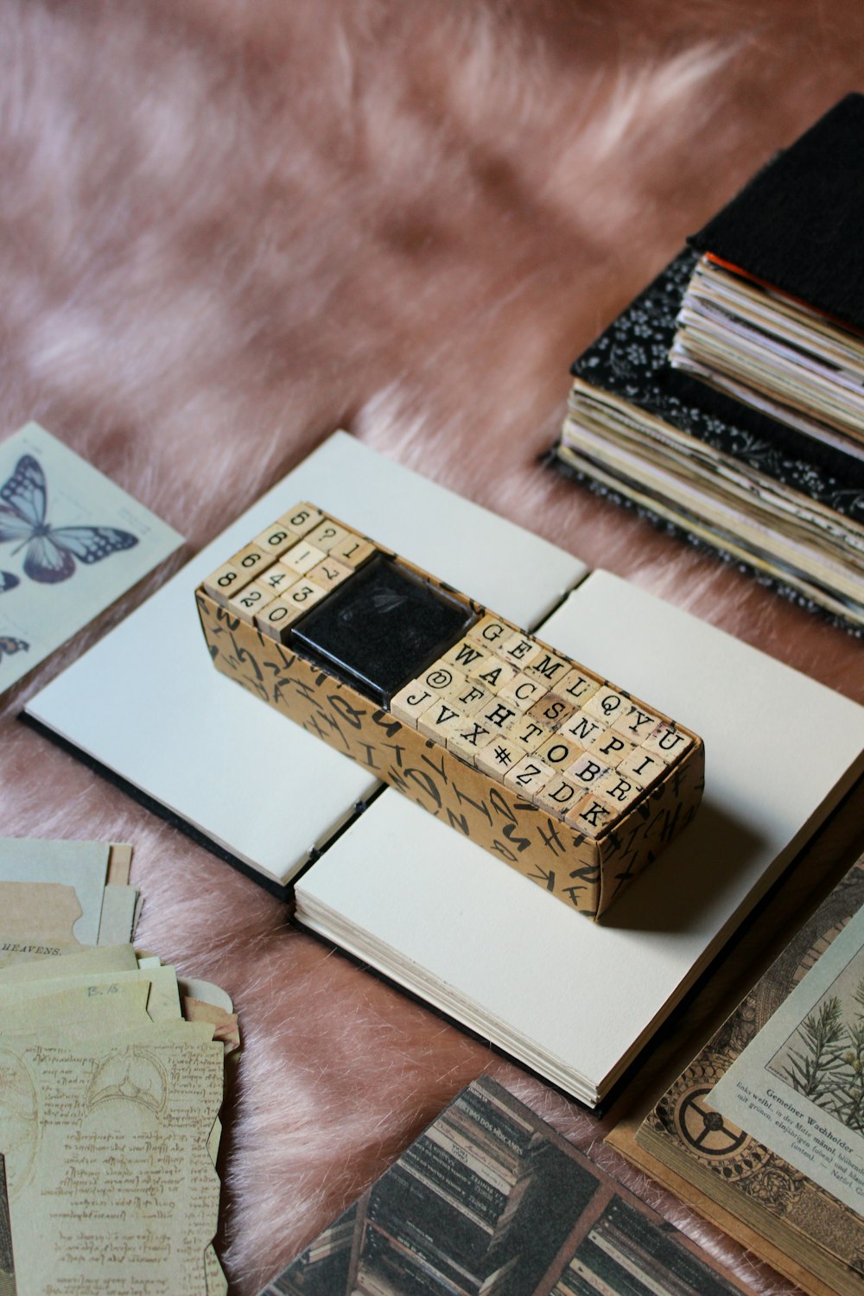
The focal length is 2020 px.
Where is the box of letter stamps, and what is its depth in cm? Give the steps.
Pixel: (454, 707)
Opposite edges: (225, 562), (667, 839)
Apparent span = √((667 − 225)² + (839 − 562)²) = 522 px
True span ≈ 14.0 cm
Depth = focal length × true span / apparent span = 2020 × 14.0 / 522 = 54.2 cm
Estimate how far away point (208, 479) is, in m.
0.680
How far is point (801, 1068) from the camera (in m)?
0.513
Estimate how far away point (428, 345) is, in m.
0.719
